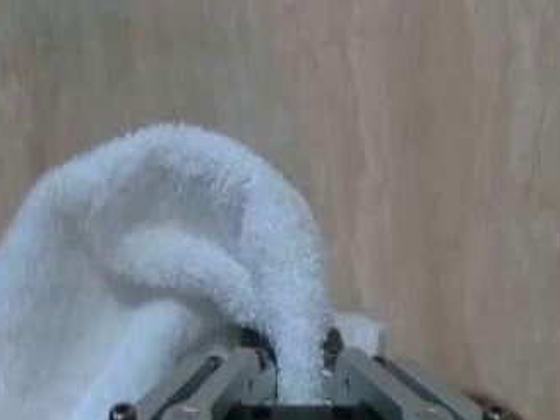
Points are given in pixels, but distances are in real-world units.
Query: From the point at [81, 67], how far is the point at [72, 0]?
Result: 2.6 centimetres
Query: What's the 3D distance the point at [187, 256] to the point at [146, 271]?
Result: 1.5 centimetres
Query: Which is farther from the spot the photo was taken from, the point at [514, 372] or the point at [72, 0]?
Result: the point at [514, 372]
Query: Distance of the point at [286, 48] from the lens?
Result: 29.6 centimetres
Query: Find the depth of the point at [146, 271].
Result: 20.1 centimetres
Query: Which has the larger depth value, the point at [81, 67] or the point at [122, 215]?
Result: the point at [81, 67]
Query: What is the direct line distance between the point at [514, 372] and the point at [286, 48]?
Result: 21.1 centimetres
Query: How far is the point at [187, 256] from me, looking through this camera?
Result: 20.1 centimetres
